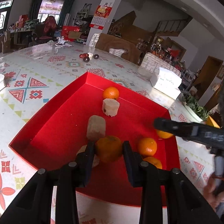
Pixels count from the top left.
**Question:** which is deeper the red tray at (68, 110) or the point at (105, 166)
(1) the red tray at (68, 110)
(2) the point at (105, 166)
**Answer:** 1

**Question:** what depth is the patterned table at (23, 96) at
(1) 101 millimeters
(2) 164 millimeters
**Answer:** 2

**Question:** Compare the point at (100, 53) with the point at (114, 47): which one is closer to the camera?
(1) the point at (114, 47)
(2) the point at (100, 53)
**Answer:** 2

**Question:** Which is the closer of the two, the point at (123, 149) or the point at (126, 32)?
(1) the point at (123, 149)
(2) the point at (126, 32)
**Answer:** 1

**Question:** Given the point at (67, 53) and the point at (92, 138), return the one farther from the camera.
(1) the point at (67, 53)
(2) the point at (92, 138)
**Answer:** 1

